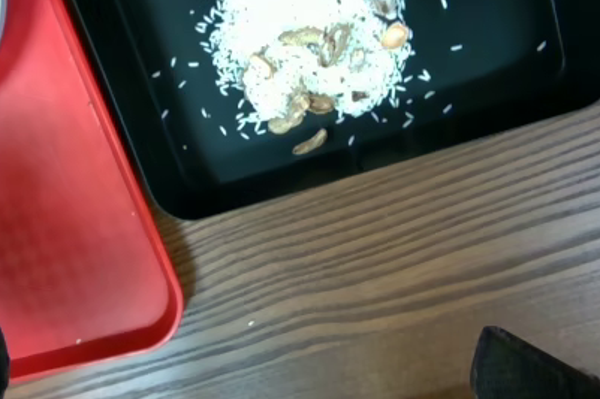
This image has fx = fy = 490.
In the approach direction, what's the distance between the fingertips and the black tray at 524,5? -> Around 9 inches forward.
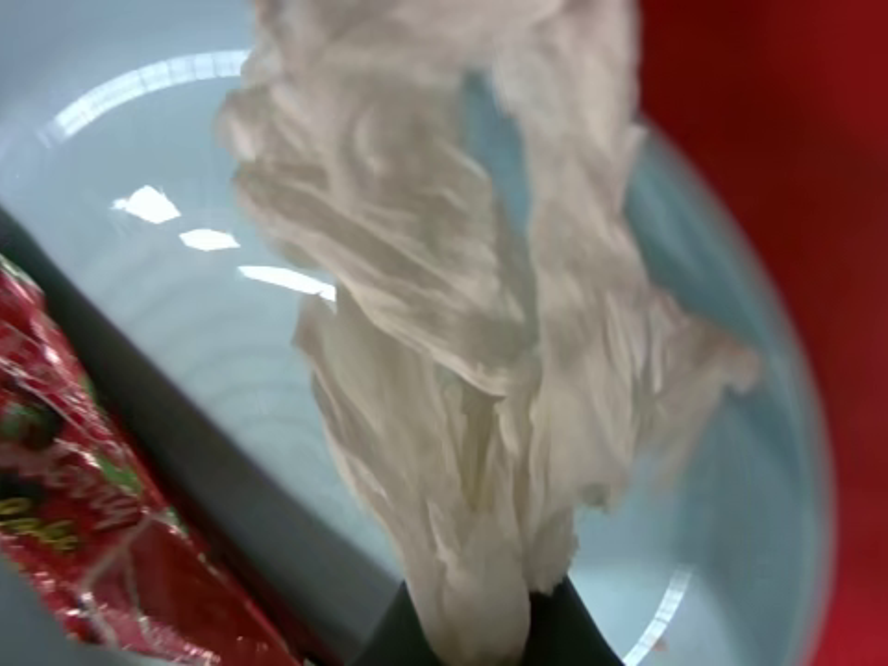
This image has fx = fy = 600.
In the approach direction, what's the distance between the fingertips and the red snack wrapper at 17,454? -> Around 1 inch forward.
